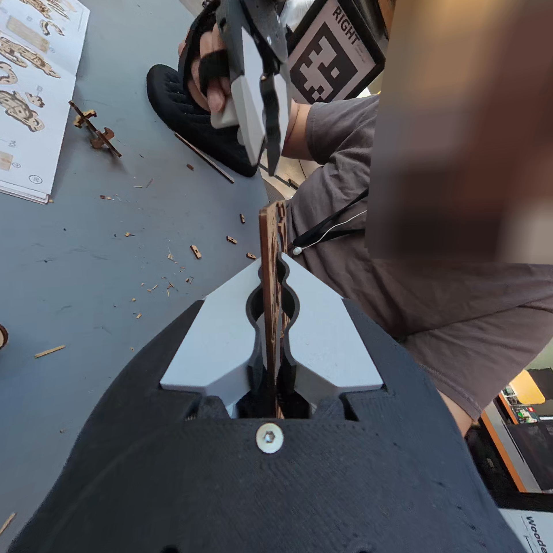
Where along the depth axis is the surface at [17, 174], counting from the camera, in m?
Its depth is about 0.15 m.
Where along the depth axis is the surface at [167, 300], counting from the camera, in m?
Its depth is about 0.20 m.
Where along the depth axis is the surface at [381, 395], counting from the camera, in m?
Its depth is about 0.06 m.
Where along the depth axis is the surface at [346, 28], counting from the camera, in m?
Its depth is about 0.62 m.
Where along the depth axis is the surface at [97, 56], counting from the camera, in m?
Its depth is about 0.26 m.
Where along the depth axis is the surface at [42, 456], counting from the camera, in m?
Its depth is about 0.11 m.
